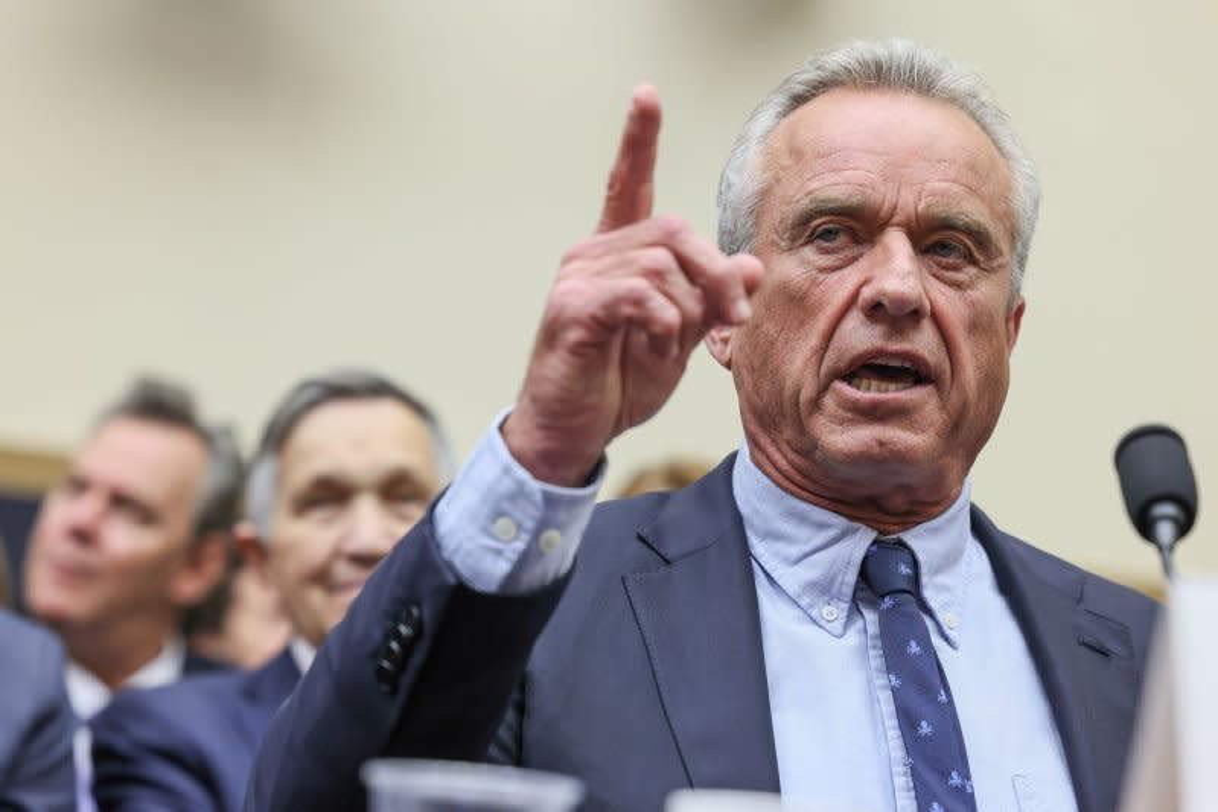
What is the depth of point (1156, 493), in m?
2.346
